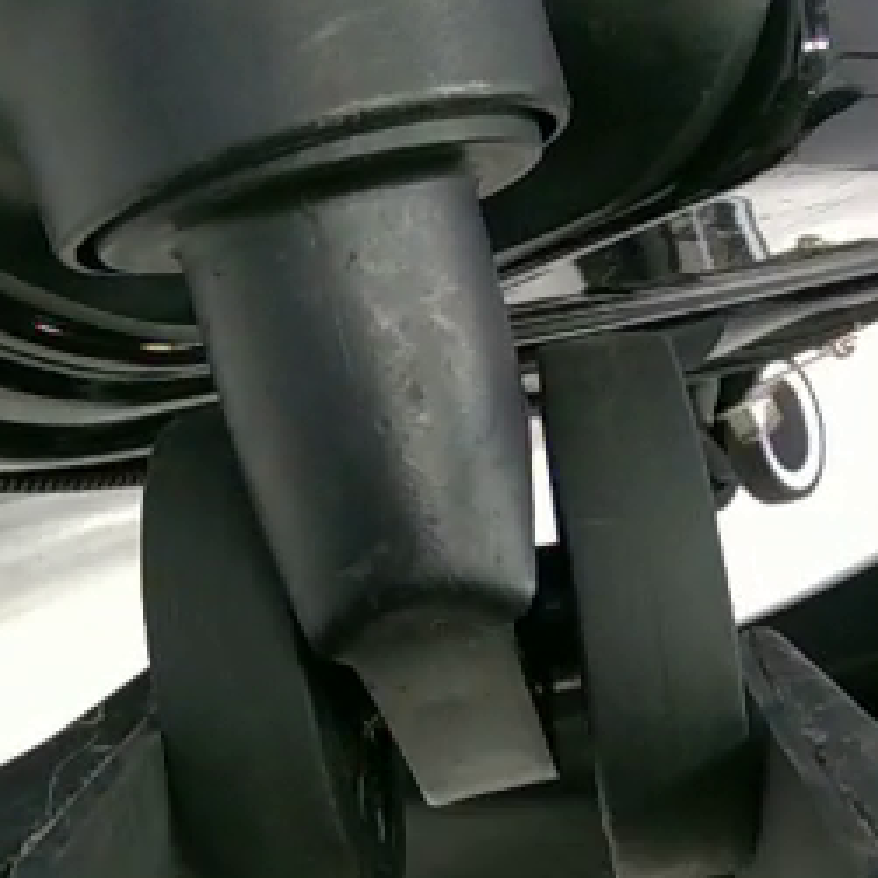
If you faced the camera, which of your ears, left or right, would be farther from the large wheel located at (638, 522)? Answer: right
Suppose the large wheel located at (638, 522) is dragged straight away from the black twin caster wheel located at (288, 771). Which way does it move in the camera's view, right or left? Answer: right
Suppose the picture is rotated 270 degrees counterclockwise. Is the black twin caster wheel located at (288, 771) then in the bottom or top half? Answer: top
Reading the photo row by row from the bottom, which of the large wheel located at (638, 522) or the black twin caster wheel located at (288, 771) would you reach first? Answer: the black twin caster wheel
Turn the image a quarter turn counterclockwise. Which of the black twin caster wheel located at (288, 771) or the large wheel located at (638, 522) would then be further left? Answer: the large wheel
